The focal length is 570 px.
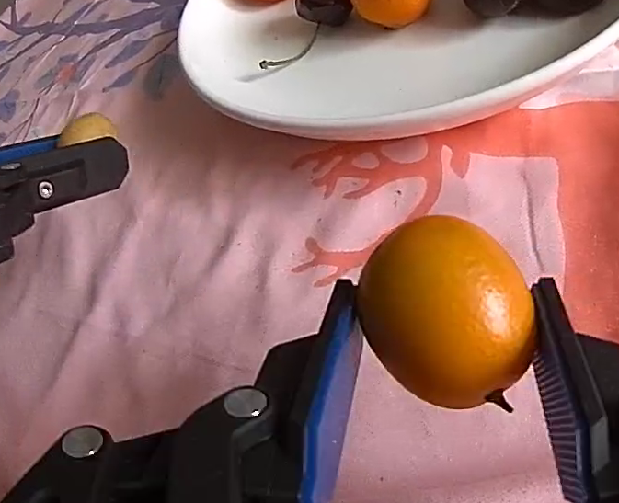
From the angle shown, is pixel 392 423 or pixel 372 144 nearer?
pixel 392 423

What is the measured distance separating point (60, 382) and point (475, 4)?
0.247 metres

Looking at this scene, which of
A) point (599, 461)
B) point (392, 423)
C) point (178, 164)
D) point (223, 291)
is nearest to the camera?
point (599, 461)

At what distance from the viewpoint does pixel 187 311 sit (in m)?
0.221

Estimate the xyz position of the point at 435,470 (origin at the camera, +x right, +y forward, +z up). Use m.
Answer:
(0.033, 0.153, -0.064)

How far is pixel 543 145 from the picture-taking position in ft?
0.640

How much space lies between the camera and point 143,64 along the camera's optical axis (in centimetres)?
33.8

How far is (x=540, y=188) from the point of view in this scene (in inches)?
7.33

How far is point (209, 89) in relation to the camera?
234mm

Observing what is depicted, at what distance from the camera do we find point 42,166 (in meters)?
0.163

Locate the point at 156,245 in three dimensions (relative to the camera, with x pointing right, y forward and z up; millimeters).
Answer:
(-68, 247, 1)

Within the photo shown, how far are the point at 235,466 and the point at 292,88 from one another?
0.209 metres

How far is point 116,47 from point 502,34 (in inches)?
10.69

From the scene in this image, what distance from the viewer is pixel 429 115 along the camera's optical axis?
179 millimetres

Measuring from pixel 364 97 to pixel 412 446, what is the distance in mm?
146

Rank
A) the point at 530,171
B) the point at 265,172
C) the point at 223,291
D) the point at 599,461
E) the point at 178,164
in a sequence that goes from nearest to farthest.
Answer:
the point at 599,461 < the point at 530,171 < the point at 223,291 < the point at 265,172 < the point at 178,164

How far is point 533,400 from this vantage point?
0.498 feet

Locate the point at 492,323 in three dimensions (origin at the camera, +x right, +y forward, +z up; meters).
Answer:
(0.033, 0.099, -0.014)

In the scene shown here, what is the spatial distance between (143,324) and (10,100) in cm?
28.5

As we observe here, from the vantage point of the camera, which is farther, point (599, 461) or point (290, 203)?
point (290, 203)

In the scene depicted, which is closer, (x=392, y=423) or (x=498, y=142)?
(x=392, y=423)

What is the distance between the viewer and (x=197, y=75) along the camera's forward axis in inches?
9.70

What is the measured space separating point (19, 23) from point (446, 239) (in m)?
0.580
